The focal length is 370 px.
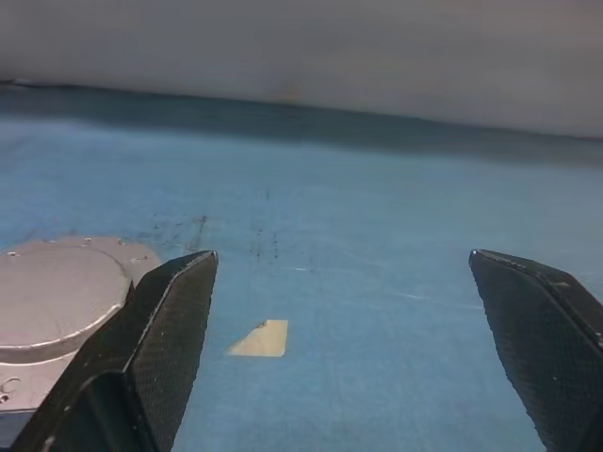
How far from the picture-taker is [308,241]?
0.281m

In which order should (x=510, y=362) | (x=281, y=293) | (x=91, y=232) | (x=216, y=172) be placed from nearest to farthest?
(x=510, y=362) → (x=281, y=293) → (x=91, y=232) → (x=216, y=172)

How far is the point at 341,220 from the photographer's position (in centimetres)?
31.1

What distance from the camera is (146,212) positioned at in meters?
0.291

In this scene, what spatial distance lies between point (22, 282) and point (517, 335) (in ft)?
0.622

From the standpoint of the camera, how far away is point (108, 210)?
0.287 meters

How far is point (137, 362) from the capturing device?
0.061m

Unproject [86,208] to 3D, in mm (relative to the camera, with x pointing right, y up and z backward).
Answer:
(-167, 16, -285)

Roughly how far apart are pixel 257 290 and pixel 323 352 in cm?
5.9

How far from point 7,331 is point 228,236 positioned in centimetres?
15.1

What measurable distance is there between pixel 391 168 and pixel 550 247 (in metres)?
0.173

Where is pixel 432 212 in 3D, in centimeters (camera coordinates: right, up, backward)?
(12.2, 1.5, -34.1)

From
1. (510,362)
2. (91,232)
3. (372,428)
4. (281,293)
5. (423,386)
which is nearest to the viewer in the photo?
(510,362)

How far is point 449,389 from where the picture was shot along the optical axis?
0.185 meters

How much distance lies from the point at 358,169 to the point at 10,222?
0.308 m

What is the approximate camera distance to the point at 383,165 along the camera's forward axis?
0.417 m

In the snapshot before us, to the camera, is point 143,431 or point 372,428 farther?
point 372,428

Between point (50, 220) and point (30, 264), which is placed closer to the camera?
point (30, 264)

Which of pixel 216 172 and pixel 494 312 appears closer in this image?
pixel 494 312

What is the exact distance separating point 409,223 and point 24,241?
0.946 ft

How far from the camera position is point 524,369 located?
80 mm

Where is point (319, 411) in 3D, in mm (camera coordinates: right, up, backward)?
(8, -84, -168)

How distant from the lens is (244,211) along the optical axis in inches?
12.06
